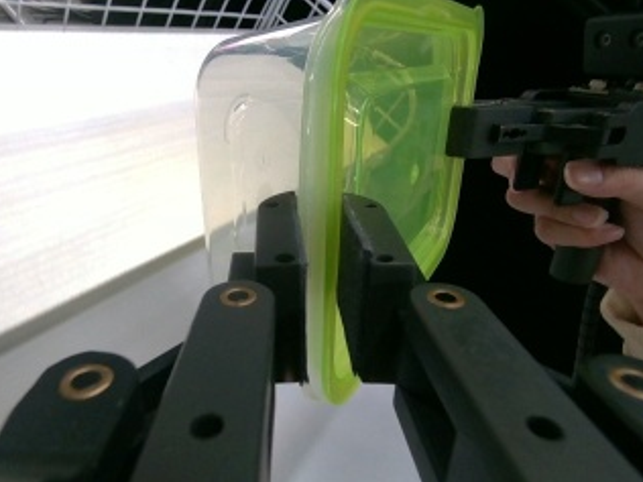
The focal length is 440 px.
> Does the spot at (228, 70) lie beyond 24 centimetres of the camera?
No.
> i need the depth for the spot at (306, 432)
I need it in centimetres. Just the number.
39.1
> Not the pixel distance, the real one: how far is the spot at (641, 269) from the spot at (228, 70) (centimetres)? Just the number.
26.9
> Is the spot at (544, 188) at less than 10 centimetres from the camera?
No.
> camera to the spot at (359, 438) distance pls
I need it in centimetres. Just the number.
41.7
> I'd like the distance from the camera to the spot at (102, 210). I need it in centimetres. Just the number.
38.8
> Which is nearest the camera out of the spot at (641, 269) and the spot at (585, 114)?
spot at (585, 114)
